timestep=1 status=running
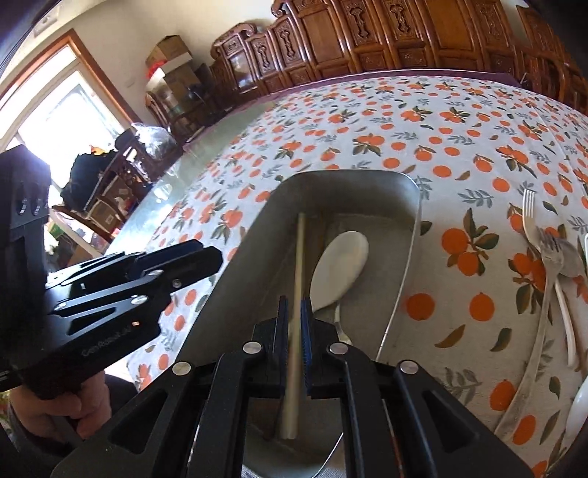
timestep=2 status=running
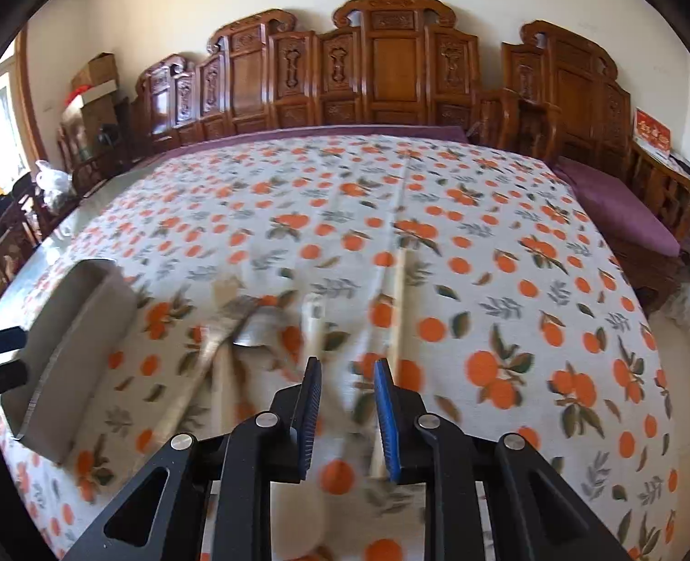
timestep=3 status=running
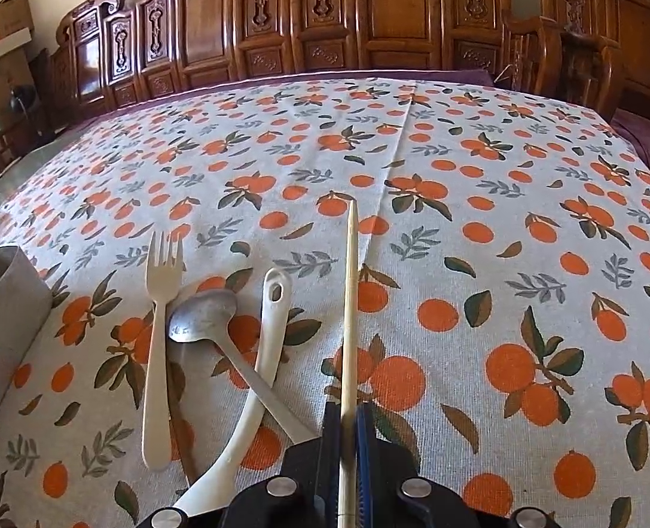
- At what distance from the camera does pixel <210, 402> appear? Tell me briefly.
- Estimated at 158 mm.
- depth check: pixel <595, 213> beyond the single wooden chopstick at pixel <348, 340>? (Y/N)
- Y.
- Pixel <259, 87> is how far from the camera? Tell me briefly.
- Maybe 598 mm.
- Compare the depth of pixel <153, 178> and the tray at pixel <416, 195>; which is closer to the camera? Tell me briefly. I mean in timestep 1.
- The tray at pixel <416, 195>, I think.
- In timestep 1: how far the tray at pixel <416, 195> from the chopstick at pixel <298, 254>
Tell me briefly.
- I'd say 109 mm.
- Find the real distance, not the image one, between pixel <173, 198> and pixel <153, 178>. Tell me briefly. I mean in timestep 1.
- I'd say 1100 mm.
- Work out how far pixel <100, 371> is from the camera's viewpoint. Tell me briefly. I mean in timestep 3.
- The depth is 180 mm.
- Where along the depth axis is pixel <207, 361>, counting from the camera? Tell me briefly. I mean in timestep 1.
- Close to 152 mm.
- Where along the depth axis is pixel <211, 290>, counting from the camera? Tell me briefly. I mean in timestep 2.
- Roughly 241 mm.
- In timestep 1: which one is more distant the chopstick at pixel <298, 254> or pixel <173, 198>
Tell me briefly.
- Pixel <173, 198> is deeper.
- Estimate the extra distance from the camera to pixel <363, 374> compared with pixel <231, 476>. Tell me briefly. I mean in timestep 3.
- Something like 33 mm.
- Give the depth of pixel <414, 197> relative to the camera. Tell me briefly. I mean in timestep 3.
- 262 mm, roughly.
